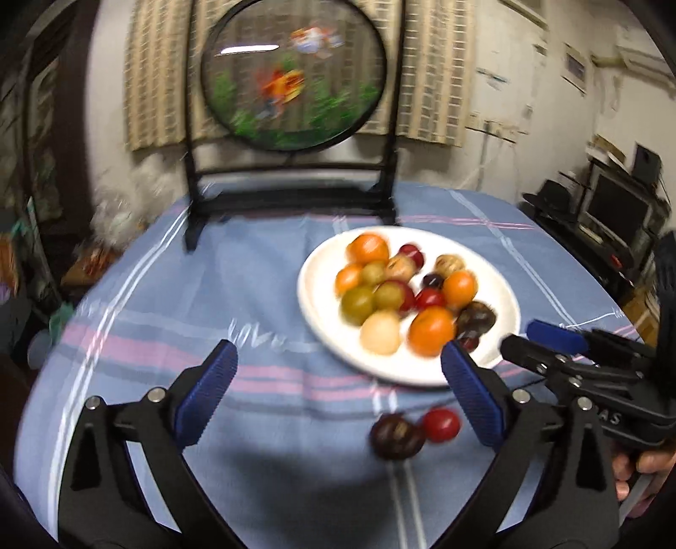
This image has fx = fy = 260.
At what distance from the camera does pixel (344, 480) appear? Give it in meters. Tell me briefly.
Pixel (344, 480) lies at roughly 0.139 meters from the camera.
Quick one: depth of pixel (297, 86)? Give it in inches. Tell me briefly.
From where the picture was taken, pixel (297, 86) is about 12.6 inches away.
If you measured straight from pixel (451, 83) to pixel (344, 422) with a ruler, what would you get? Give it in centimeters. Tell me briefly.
The actual distance between pixel (451, 83) and pixel (344, 422) is close to 110.8 centimeters.
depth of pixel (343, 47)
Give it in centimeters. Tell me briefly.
Pixel (343, 47) is at a depth of 29.0 centimeters.
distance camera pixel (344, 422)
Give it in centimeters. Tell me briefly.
The estimated depth of pixel (344, 422) from the camera is 17.9 centimeters.
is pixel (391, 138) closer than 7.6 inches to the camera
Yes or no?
no
